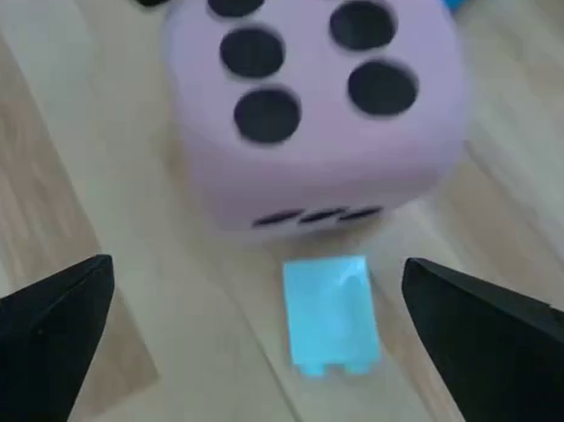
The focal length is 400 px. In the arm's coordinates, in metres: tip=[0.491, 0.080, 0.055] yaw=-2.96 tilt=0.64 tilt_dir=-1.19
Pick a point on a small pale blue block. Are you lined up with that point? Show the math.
Small pale blue block: at (331, 315)
Going straight down, the gripper lands at: (272, 286)
Gap right in the picture ≈ 0.022 m
Gap up in the picture ≈ -0.012 m
Picture right, in the arm's axes = (cos(yaw), sin(yaw)) = (cos(-2.96), sin(-2.96)) = (-0.984, -0.181)
Picture up, in the arm's axes = (-sin(yaw), cos(yaw)) = (0.181, -0.984)
Move = gap right × picture right + gap up × picture up = 0.022 × (-0.984, -0.181) + (-0.012) × (0.181, -0.984) = (-0.024, 0.008) m
Target = tip + move = (0.491, 0.080) + (-0.024, 0.008) = (0.467, 0.088) m
Length of the move = √((-0.024)² + 0.008²) = 0.025 m
Lined up (within 0.02 m)? 0.025 ≥ 0.02, so no
